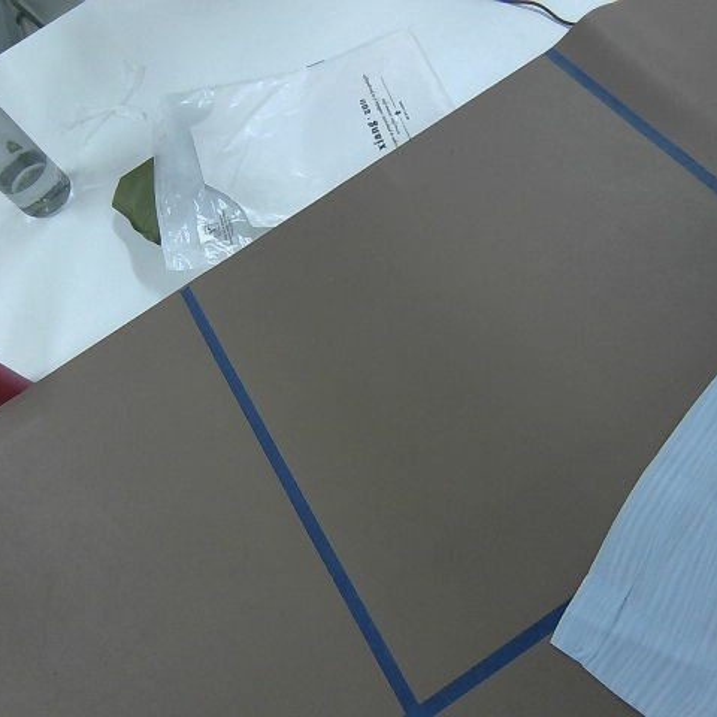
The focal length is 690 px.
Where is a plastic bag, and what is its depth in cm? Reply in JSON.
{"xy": [248, 153], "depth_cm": 78.0}
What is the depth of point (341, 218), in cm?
61.1
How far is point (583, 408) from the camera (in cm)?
48.7
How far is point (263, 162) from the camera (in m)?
0.775
